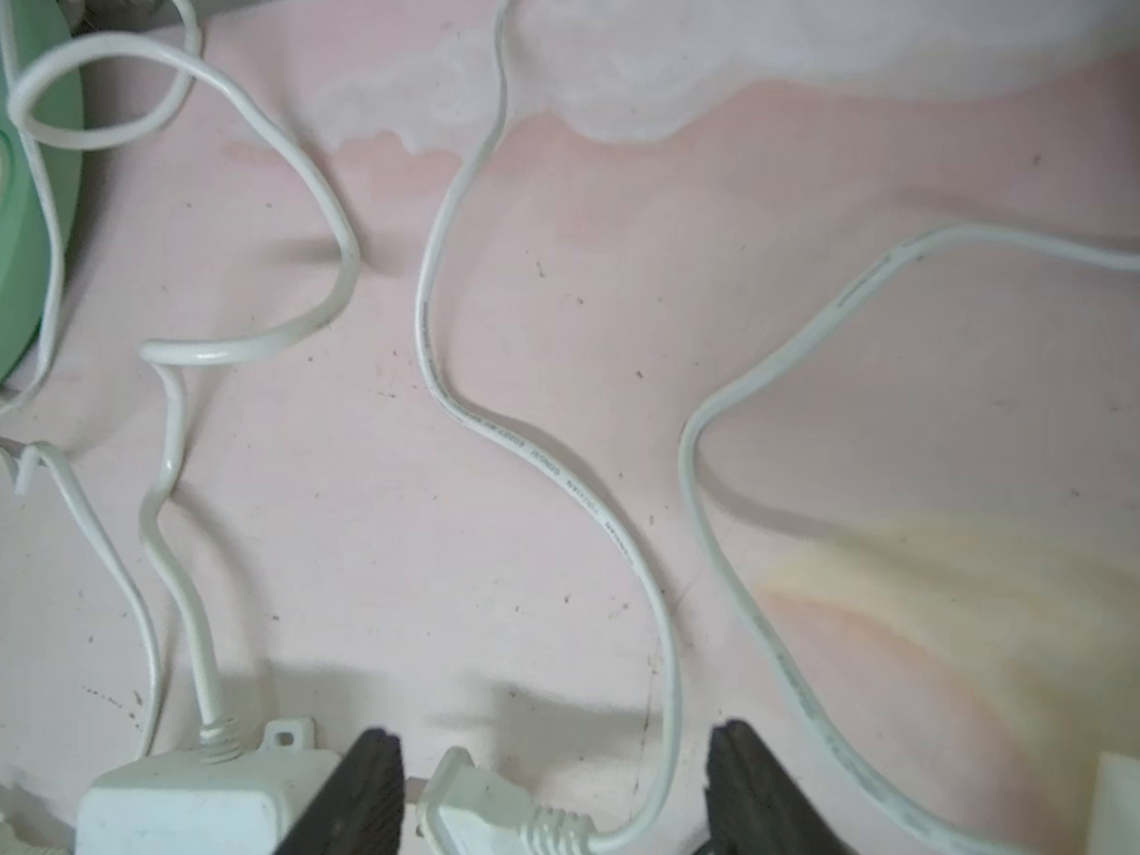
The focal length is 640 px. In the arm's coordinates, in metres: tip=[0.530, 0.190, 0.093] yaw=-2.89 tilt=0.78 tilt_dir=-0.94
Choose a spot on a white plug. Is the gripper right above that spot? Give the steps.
White plug: at (482, 827)
Going straight down, the gripper lands at: (648, 687)
Gap right in the picture ≈ -0.040 m
Gap up in the picture ≈ -0.032 m
Picture right, in the arm's axes = (cos(yaw), sin(yaw)) = (cos(-2.89), sin(-2.89)) = (-0.969, -0.249)
Picture up, in the arm's axes = (-sin(yaw), cos(yaw)) = (0.249, -0.969)
Move = gap right × picture right + gap up × picture up = -0.040 × (-0.969, -0.249) + (-0.032) × (0.249, -0.969) = (0.031, 0.041) m
Goal = tip + move = (0.530, 0.190) + (0.031, 0.041) = (0.561, 0.231) m
Distance to move = √(0.031² + 0.041²) = 0.051 m
Lined up (within 0.02 m)? 0.051 ≥ 0.02, so no
